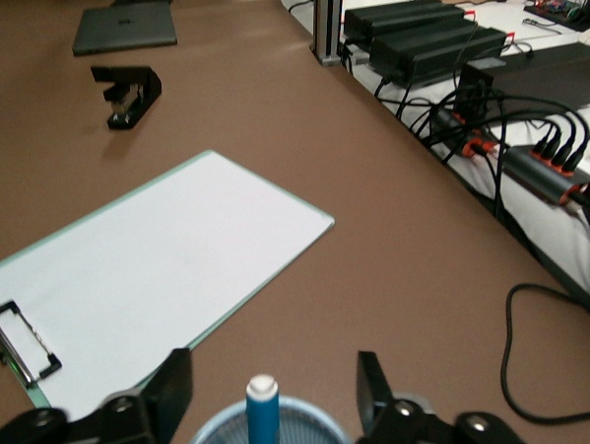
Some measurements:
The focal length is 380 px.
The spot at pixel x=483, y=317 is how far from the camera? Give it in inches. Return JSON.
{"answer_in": 13}
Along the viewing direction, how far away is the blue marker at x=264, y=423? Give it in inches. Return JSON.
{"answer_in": 7}
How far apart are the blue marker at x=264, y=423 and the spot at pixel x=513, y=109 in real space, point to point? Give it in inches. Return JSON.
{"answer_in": 23}
